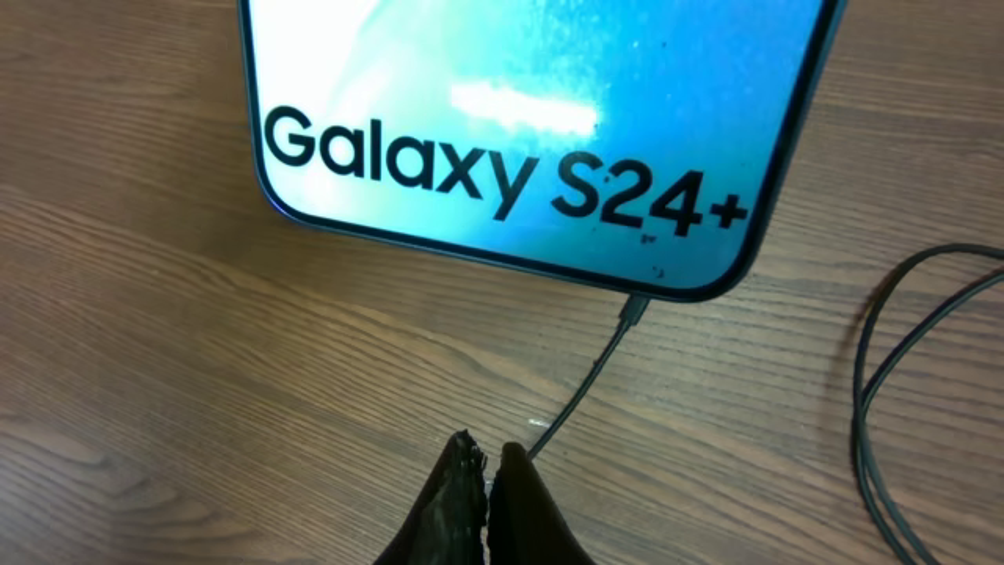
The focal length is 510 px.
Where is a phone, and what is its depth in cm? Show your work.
Position in the image: (552, 138)
Edges: (254, 150), (791, 150)
Apparent size = 791 - 254 = 537 px
Physical size ≈ 7.2 cm
Depth = focal length × physical size / apparent size = 510 × 7.2 / 537 = 6.8 cm
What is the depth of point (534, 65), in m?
0.061
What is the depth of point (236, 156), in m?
0.399
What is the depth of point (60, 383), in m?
0.392
